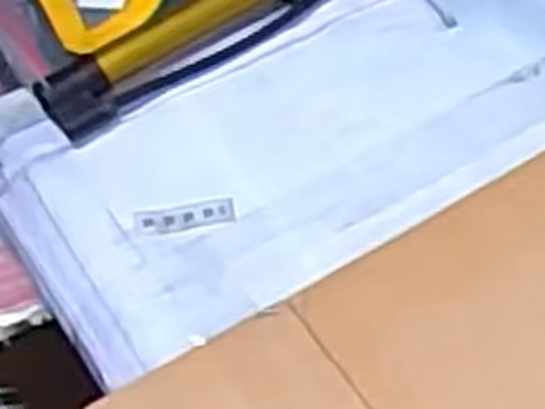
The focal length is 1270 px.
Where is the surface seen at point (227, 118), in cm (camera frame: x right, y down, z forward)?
(-2.8, -5.6, 83.7)

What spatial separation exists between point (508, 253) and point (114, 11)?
0.405 metres

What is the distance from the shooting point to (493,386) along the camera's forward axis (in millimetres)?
672

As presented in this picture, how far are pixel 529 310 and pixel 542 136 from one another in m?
0.143

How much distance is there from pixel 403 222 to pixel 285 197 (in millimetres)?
76

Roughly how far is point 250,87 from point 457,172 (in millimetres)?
162

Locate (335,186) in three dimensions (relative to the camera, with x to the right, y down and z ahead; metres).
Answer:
(0.040, -0.011, 0.797)

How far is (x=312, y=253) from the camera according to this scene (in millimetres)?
759

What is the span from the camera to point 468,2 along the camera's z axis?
2.902ft

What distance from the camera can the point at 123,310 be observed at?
758mm

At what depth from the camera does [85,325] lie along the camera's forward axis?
76.9 centimetres

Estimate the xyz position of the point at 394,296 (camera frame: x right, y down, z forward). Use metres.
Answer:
(0.069, 0.052, 0.714)

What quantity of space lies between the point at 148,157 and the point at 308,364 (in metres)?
0.195

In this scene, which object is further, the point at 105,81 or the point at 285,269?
the point at 105,81

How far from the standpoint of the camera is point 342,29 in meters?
0.887

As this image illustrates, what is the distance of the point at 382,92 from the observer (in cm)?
84.8

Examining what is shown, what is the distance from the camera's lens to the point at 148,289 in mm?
756

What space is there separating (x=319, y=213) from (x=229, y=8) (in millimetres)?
173

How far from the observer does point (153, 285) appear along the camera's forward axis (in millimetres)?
756
